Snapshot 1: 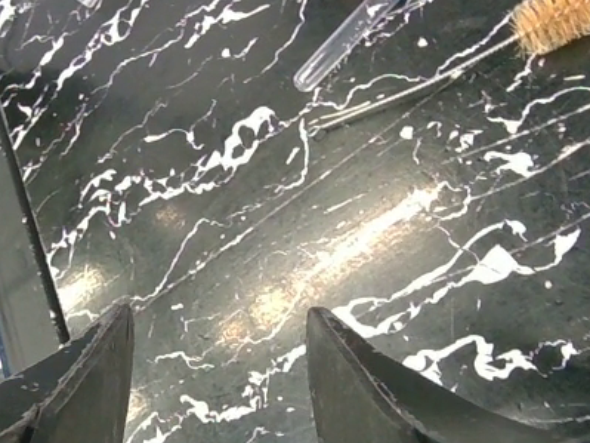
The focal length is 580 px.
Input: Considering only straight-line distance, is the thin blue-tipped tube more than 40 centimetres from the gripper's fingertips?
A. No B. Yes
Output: A.
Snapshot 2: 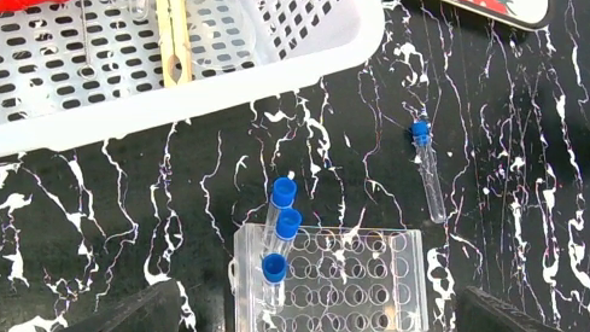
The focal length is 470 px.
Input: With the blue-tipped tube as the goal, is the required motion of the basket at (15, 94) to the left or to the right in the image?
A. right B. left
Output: A.
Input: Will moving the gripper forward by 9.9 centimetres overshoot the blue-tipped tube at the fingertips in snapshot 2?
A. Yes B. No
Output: B.
